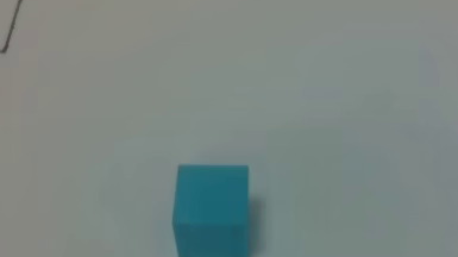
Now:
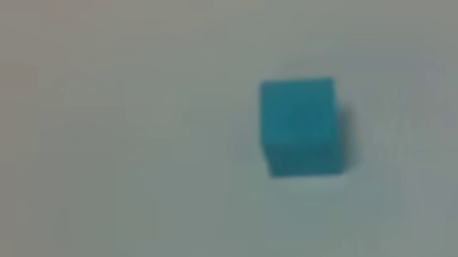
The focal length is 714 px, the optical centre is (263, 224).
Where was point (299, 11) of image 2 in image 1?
[223, 112]
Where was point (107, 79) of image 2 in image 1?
[30, 153]
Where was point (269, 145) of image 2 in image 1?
[182, 224]
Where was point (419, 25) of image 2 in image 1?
[331, 136]
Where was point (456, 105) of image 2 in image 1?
[360, 208]
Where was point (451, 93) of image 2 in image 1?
[356, 197]
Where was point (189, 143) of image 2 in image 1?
[105, 220]
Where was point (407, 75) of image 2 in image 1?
[318, 178]
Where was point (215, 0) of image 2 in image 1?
[146, 94]
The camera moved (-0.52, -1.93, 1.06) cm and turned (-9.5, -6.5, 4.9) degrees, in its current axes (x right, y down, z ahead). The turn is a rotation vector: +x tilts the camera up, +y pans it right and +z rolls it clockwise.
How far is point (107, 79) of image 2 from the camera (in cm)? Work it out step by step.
Same point in image 1: (30, 153)
Lens distortion: small
Without the rotation = (30, 153) rotated by (9.5, 6.5, -4.9) degrees = (101, 51)
Shift in y = 51 − 79 = -28 px
Pixels from centre = 51 − 224 = -173 px
Depth = (focal length × move down − pixels from centre × move ahead) / shift = (714 × (-1.93) − (-173) × 1.06) / (-28) = (-1378.02 − (-183.38)) / (-28) = -1194.64 / (-28) = 42.7 cm
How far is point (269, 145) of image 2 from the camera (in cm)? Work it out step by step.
Same point in image 1: (182, 224)
Lens distortion: small
Without the rotation = (182, 224) rotated by (9.5, 6.5, -4.9) degrees = (258, 108)
Shift in y = 108 − 145 = -37 px
Pixels from centre = 108 − 224 = -116 px
Depth = (focal length × move down − pixels from centre × move ahead) / shift = (714 × (-1.93) − (-116) × 1.06) / (-37) = (-1378.02 − (-122.96)) / (-37) = -1255.06 / (-37) = 33.9 cm
